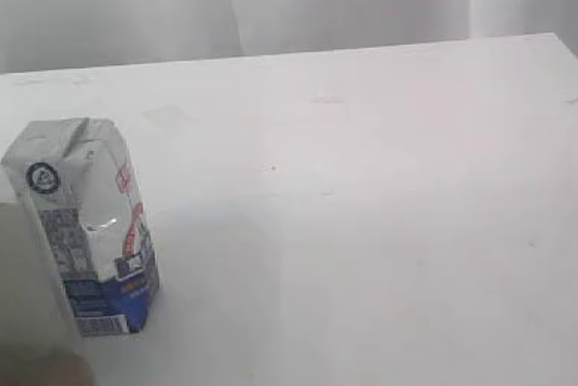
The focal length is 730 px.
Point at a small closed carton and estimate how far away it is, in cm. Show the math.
Position in the image: (88, 227)
Endpoints: (49, 120), (141, 329)
Apparent size = √((141 - 49)² + (329 - 120)²) = 228 px
Physical size ≈ 11.2 cm
Distance = focal length × physical size / apparent size = 730 × 11.2 / 228 = 35.9 cm
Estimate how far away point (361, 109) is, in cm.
59.7
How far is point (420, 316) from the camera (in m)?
0.381
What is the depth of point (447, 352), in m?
0.358
